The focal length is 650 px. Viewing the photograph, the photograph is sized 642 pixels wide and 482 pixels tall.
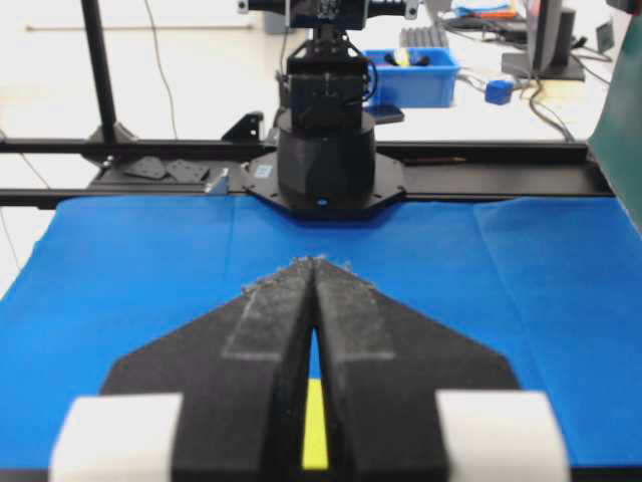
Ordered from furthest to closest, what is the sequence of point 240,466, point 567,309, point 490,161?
point 490,161 → point 567,309 → point 240,466

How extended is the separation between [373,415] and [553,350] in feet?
1.818

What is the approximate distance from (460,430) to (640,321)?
2.068ft

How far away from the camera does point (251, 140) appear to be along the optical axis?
100.9cm

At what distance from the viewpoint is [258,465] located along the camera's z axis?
0.254 feet

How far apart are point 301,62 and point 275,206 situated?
0.180 metres

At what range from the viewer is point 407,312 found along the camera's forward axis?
0.112 metres

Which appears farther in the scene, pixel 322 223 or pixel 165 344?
pixel 322 223

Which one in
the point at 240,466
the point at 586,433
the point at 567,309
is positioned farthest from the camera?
the point at 567,309

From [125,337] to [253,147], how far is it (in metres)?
0.453

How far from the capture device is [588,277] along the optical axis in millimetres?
699

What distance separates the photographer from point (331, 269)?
0.144 meters

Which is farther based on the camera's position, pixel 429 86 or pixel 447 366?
pixel 429 86

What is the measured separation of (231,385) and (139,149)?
3.123 feet

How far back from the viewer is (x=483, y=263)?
72.1 cm

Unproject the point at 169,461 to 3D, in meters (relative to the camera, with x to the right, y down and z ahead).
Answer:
(-0.017, 0.025, 0.077)

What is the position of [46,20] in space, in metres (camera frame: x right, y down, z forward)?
(-1.386, -1.178, 3.337)

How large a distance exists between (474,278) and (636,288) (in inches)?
6.60

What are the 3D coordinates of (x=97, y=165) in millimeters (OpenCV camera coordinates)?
(-313, -122, 931)

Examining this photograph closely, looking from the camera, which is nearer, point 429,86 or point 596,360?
point 596,360

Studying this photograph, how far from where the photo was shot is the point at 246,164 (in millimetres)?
942

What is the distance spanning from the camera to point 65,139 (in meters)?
0.995

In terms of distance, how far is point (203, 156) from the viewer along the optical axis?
0.982 m
